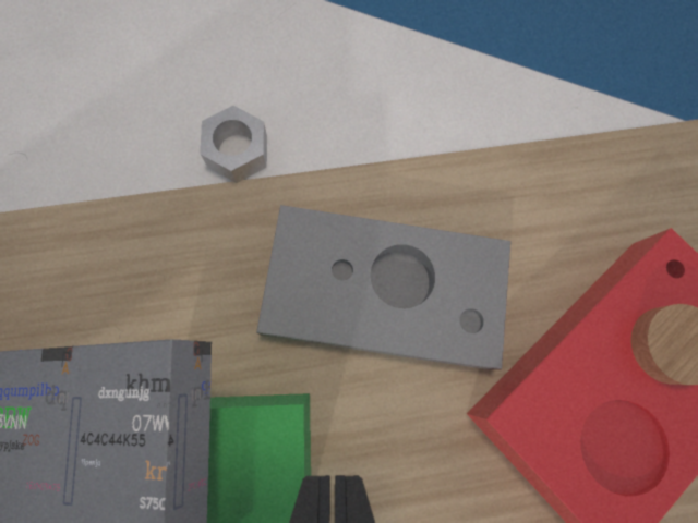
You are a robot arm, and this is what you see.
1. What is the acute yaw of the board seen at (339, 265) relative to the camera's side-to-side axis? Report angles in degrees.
8 degrees
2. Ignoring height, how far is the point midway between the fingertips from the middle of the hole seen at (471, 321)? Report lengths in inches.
3 inches
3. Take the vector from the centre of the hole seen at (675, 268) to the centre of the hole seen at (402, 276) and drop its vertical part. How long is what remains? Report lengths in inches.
5 inches
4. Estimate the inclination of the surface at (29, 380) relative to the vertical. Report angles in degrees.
64 degrees
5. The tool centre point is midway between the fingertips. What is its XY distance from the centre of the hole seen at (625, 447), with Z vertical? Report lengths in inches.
5 inches
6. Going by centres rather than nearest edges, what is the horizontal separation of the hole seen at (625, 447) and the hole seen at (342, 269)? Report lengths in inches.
6 inches
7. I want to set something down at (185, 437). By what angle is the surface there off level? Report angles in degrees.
64 degrees
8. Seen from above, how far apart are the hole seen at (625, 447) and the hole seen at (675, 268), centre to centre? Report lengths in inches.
3 inches
